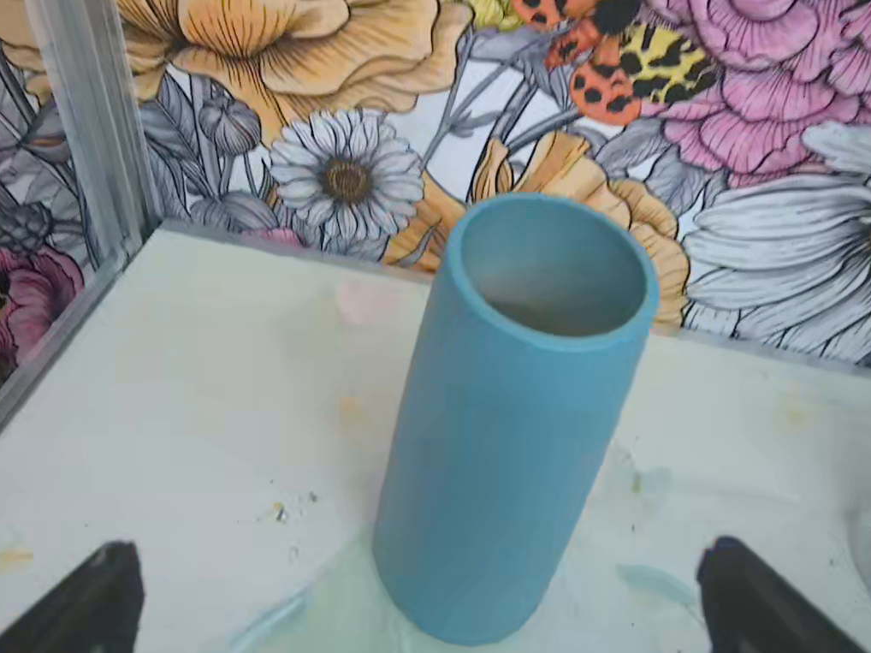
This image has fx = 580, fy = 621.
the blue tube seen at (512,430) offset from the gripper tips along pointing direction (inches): 3.1
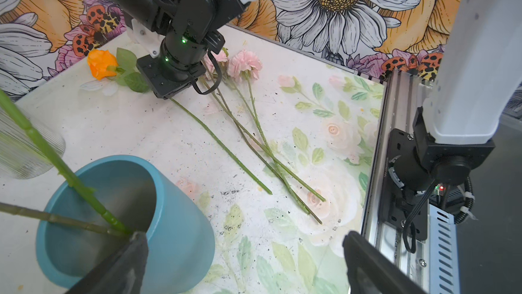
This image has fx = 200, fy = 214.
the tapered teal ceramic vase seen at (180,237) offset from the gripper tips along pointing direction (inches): 1.5
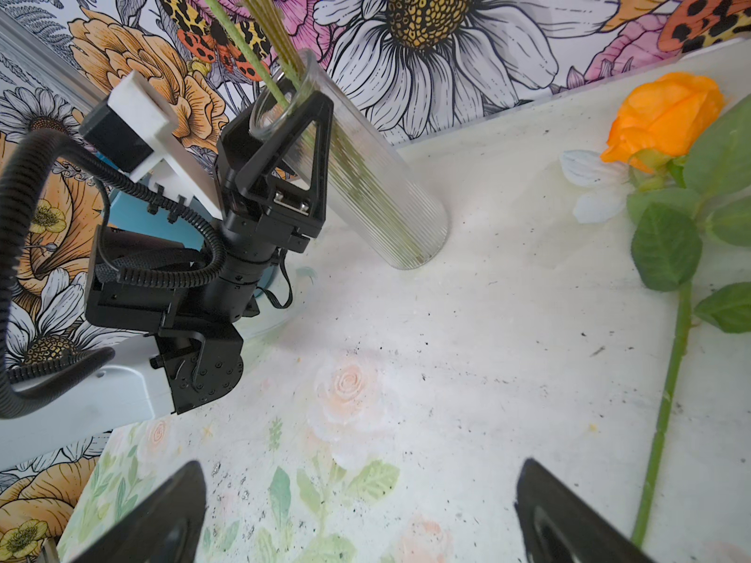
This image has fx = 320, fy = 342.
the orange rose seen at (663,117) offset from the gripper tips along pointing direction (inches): 7.6
